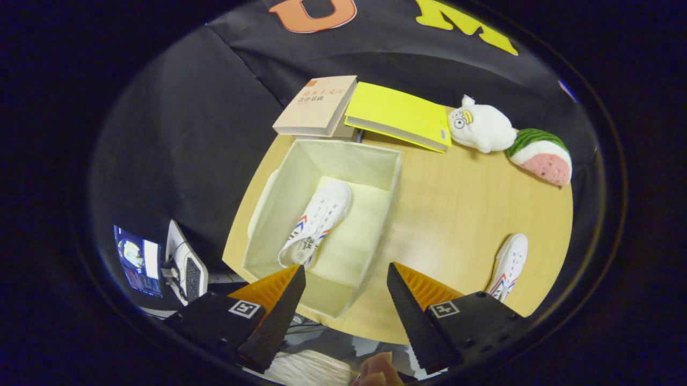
Input: Which is farther from the spot the photo was taken from, point column 338, row 314 or point column 212, row 217?
Output: point column 212, row 217
Input: Is it the case that point column 313, row 150 is closer to the camera than point column 225, row 113?
Output: yep
Input: Compared with point column 225, row 152, is point column 331, row 166 closer to the camera?
Output: yep
